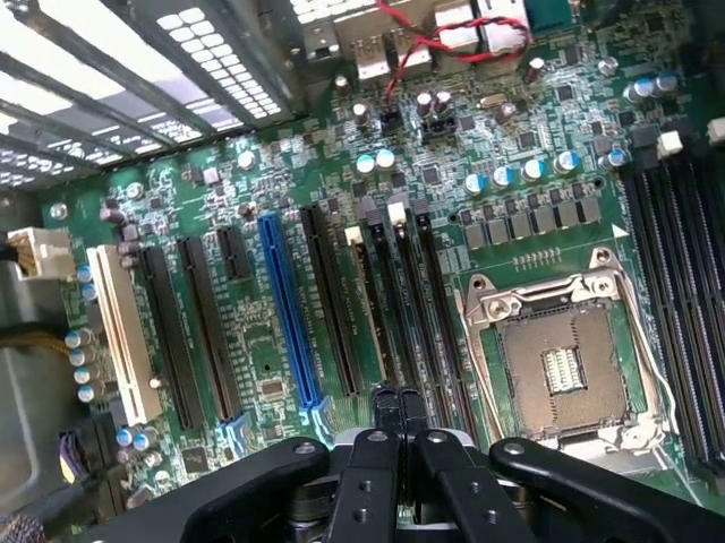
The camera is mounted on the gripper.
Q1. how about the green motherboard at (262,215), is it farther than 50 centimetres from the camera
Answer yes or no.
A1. No

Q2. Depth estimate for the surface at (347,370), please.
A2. Around 20.3 centimetres

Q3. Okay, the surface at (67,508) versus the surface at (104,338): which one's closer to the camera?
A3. The surface at (67,508)

